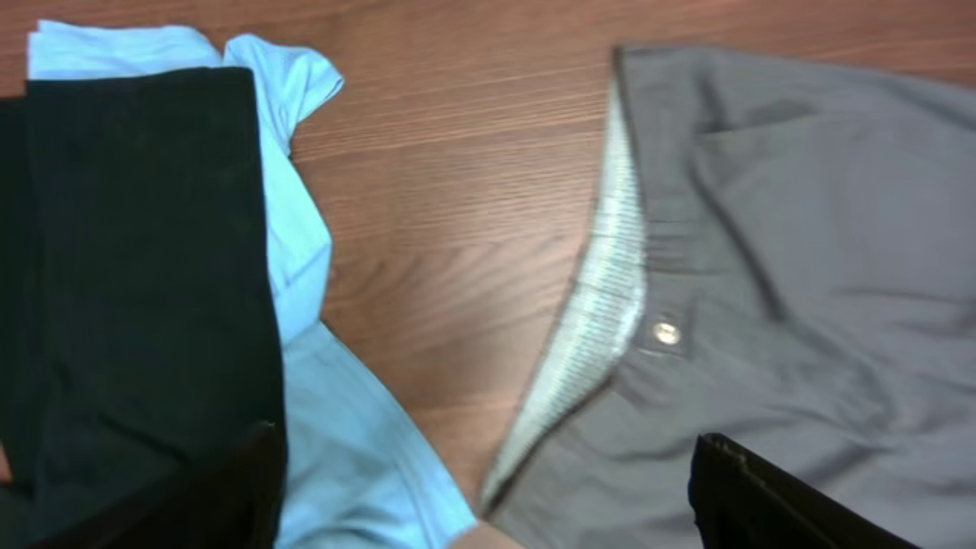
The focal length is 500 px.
To bring the grey cloth near column 801, row 351 to the middle of the view, should the viewport pan left or right?
A. right
B. left
Answer: A.
Which half of the picture would contain the part of the grey cloth near column 801, row 351, left or right, after a flip that keeps the top and bottom edges where they are?
A. left
B. right
Answer: A.
